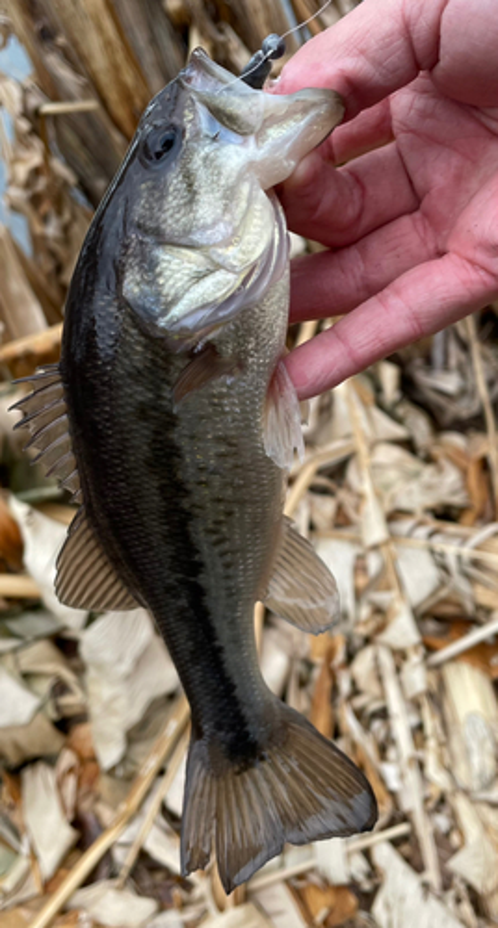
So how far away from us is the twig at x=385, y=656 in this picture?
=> ~40.9 centimetres
